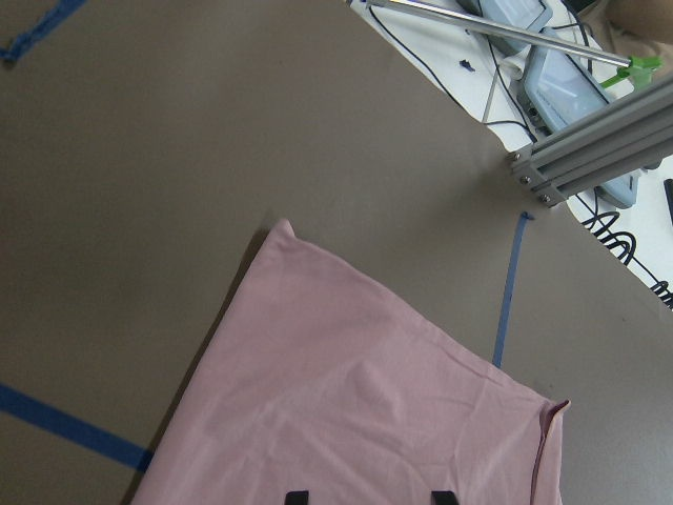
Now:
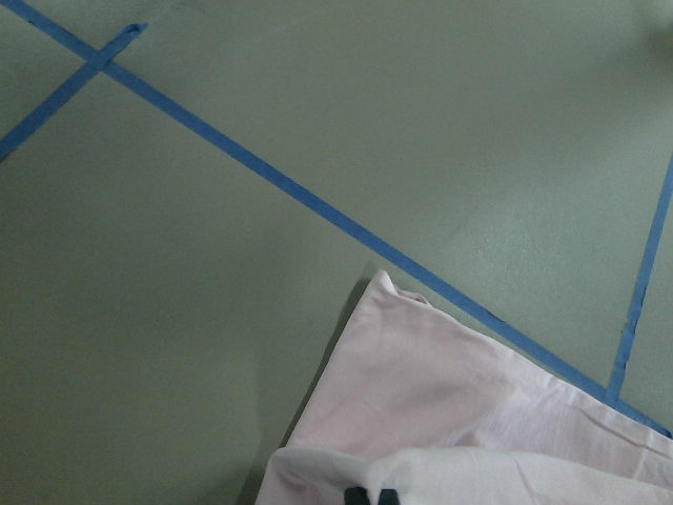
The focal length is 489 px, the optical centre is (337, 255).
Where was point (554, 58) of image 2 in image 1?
[401, 208]
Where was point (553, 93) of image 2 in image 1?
[401, 249]
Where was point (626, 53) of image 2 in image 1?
[462, 196]
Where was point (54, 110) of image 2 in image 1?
out of view
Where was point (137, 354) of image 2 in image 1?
out of view
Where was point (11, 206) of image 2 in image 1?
out of view
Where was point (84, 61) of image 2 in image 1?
out of view
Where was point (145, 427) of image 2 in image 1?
out of view
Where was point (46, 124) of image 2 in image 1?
out of view
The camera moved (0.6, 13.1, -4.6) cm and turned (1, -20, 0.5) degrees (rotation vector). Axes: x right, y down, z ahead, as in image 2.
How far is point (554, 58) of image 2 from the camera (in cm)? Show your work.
Match in image 1: (401, 208)
Lens distortion: small
With the camera's turn undone = (401, 208) rotated by (-1, 20, -0.5) degrees = (590, 210)
Shift in y = 210 − 58 = 152 px
Pixels from centre = 210 − 255 = -45 px
Depth = (focal length × move down − pixels from centre × move ahead) / shift = (489 × 13.1 − (-45) × (-4.6)) / 152 = (6405.9 − 207) / 152 = 6198.9 / 152 = 40.8 cm
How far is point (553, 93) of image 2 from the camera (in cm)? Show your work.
Match in image 1: (401, 249)
Lens distortion: small
With the camera's turn undone = (401, 249) rotated by (-1, 20, -0.5) degrees = (591, 256)
Shift in y = 256 − 93 = 163 px
Pixels from centre = 256 − 255 = 1 px
Depth = (focal length × move down − pixels from centre × move ahead) / shift = (489 × 13.1 − 1 × (-4.6)) / 163 = (6405.9 − (-4.6)) / 163 = 6410.5 / 163 = 39.3 cm
